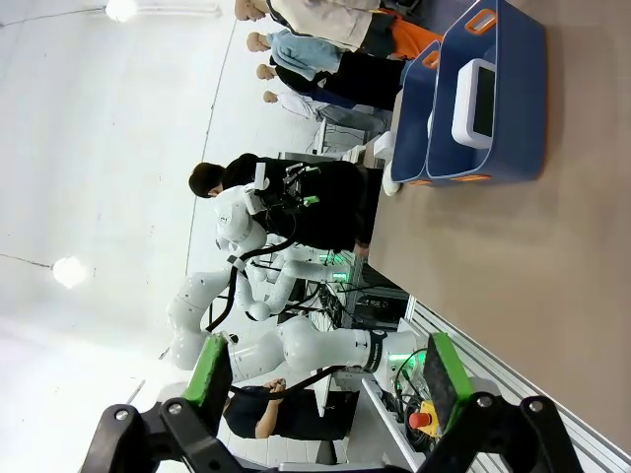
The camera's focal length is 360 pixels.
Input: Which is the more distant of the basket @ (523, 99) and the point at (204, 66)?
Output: the point at (204, 66)
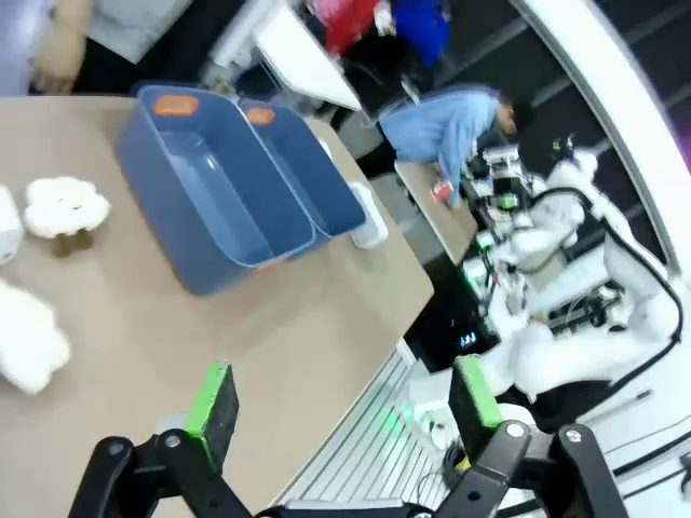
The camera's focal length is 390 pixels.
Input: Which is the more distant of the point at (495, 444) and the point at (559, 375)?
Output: the point at (559, 375)
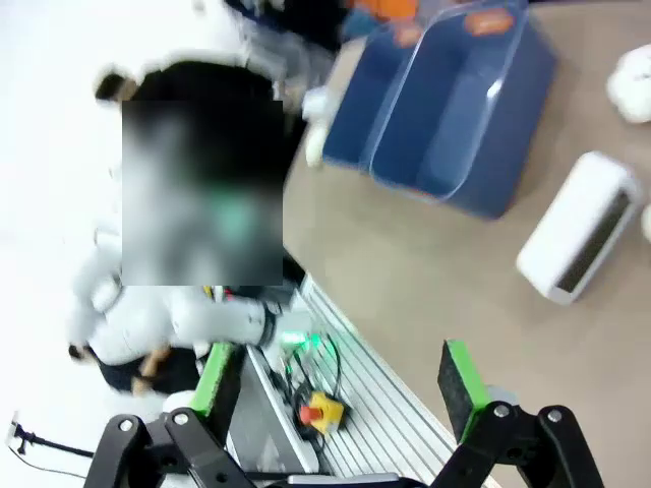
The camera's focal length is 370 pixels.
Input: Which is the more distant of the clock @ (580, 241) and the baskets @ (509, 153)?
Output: the baskets
